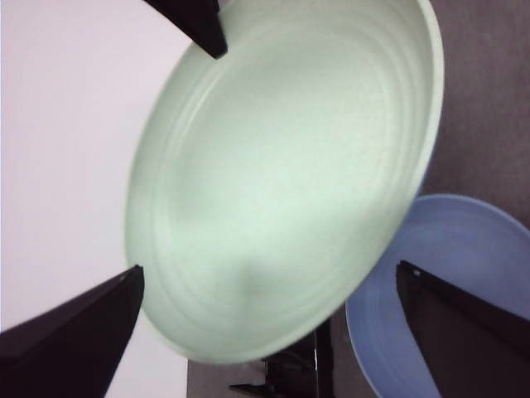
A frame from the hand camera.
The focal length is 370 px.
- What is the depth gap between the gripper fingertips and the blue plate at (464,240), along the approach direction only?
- Around 17.5 centimeters forward.
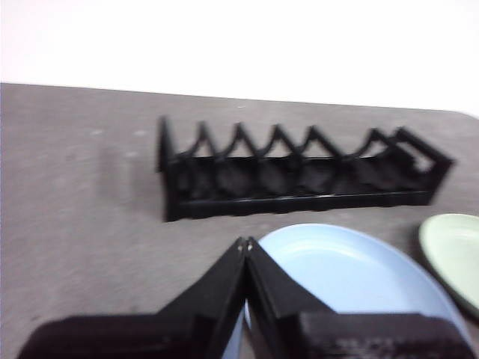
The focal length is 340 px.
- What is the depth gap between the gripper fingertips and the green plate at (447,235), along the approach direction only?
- Around 27.9 centimeters forward.
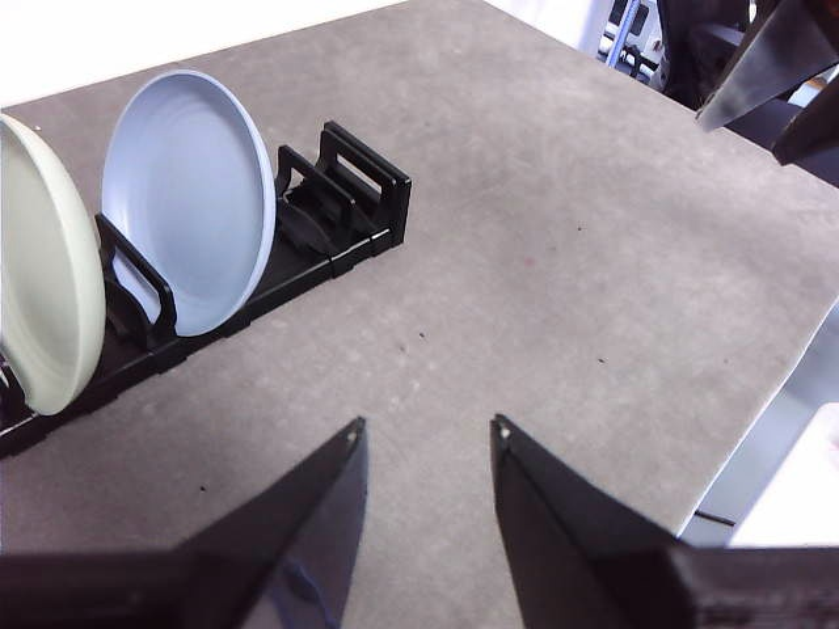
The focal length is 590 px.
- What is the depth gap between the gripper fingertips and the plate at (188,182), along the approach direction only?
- Around 37.1 centimeters forward.
